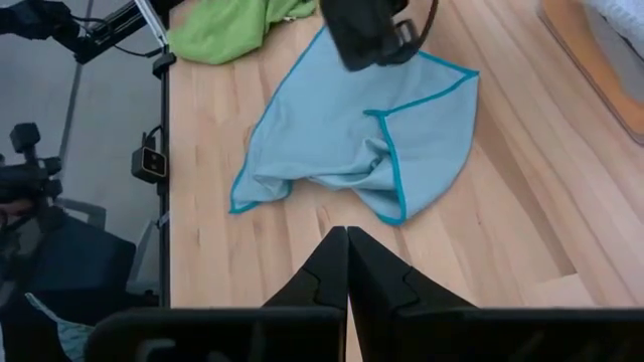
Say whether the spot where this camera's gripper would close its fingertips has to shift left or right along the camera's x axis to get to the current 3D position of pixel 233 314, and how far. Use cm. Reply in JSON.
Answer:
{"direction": "left", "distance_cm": 2.0}

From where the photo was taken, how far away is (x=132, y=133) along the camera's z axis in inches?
79.70

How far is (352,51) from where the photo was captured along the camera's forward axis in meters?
0.285

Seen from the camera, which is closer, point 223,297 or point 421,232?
point 421,232

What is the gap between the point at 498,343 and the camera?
37 millimetres

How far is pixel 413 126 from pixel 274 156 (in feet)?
0.643

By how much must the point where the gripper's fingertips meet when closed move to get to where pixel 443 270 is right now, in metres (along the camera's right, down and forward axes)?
(0.118, 0.073, 0.225)

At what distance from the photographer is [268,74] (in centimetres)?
53.5

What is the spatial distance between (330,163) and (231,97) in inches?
9.23

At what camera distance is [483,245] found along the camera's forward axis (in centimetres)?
32.7

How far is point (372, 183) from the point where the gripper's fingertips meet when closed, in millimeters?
290

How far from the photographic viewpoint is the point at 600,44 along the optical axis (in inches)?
11.67

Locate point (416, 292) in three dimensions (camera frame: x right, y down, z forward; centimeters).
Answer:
(1.9, 2.2, 6.4)

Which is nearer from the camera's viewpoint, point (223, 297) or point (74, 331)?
point (74, 331)

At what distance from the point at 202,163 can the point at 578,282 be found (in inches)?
19.48

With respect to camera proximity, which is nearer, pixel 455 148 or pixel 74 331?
pixel 74 331

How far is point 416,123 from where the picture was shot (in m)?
0.402

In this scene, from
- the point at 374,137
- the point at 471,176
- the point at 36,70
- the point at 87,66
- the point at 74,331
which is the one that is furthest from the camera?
the point at 36,70

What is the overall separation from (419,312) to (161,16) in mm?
852

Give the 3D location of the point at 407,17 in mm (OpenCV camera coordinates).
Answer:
(127, -236, 463)

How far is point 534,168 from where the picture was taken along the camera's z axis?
333 mm

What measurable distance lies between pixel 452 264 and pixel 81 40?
928mm

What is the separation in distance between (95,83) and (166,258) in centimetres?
257.3

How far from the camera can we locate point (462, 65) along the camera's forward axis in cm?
40.4

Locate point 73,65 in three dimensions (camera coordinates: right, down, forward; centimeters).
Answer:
(-201.3, -96.2, 266.1)

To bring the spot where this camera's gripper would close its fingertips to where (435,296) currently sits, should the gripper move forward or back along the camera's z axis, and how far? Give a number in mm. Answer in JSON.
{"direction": "back", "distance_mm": 46}

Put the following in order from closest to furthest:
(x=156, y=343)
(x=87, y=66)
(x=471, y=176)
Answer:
1. (x=156, y=343)
2. (x=471, y=176)
3. (x=87, y=66)
